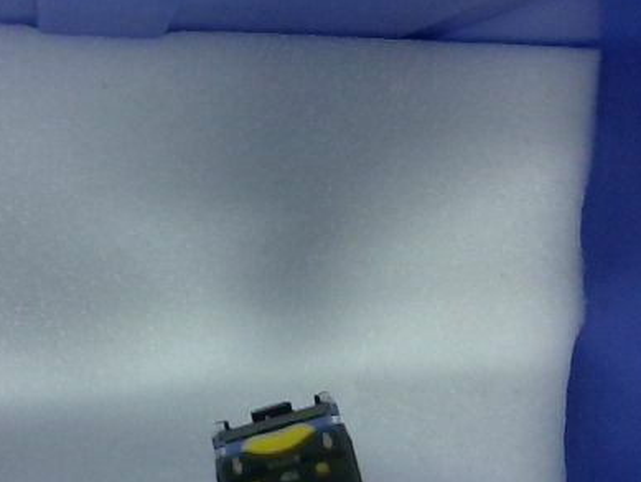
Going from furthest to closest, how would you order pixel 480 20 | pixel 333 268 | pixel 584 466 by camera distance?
1. pixel 584 466
2. pixel 333 268
3. pixel 480 20

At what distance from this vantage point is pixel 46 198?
0.206 m

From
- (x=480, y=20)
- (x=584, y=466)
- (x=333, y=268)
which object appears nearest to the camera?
(x=480, y=20)

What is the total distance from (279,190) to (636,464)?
0.145 meters

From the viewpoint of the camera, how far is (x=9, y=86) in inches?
7.89

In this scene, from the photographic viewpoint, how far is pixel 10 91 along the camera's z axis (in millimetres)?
201

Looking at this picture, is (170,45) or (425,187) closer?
(170,45)

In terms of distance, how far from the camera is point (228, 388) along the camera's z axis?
0.226 meters

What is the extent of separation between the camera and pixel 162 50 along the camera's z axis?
212 millimetres

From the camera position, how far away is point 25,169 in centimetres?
20.4

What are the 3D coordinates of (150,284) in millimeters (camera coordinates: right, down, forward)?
(-49, 12, 217)

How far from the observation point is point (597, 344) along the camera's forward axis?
0.259 meters

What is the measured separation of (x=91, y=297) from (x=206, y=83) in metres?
0.068

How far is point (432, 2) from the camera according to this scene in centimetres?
18.7

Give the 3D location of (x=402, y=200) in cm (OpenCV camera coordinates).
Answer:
(2.5, -1.2, 23.9)

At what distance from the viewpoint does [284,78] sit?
22.4 cm

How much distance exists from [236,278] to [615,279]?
122 mm

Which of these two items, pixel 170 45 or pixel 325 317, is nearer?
pixel 170 45

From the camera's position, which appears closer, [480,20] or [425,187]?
[480,20]

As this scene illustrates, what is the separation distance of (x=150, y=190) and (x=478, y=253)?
105 mm

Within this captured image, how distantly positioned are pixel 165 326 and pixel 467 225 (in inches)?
3.89

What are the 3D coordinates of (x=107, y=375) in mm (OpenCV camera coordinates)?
(-61, 39, 215)

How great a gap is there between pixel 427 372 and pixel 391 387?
0.013 m
